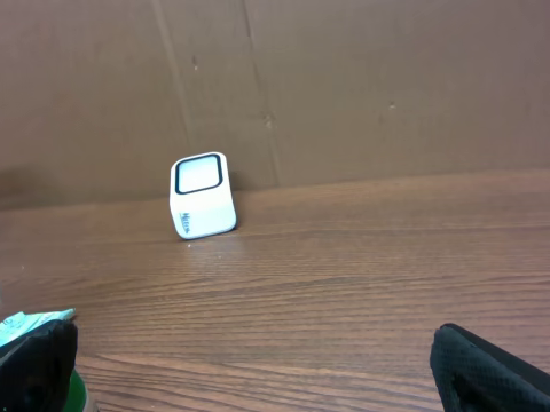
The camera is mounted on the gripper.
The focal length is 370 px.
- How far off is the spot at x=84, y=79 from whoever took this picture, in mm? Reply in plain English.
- About 646mm.
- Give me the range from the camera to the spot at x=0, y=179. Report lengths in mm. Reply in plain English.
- The depth is 811mm.
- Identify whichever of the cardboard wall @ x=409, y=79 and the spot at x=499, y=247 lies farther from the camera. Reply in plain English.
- The cardboard wall @ x=409, y=79 is further away.
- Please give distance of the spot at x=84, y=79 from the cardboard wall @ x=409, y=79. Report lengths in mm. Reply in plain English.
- Roughly 547mm.
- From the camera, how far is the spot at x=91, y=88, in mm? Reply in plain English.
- Around 652mm.
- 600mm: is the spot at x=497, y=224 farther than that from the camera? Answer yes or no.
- No.
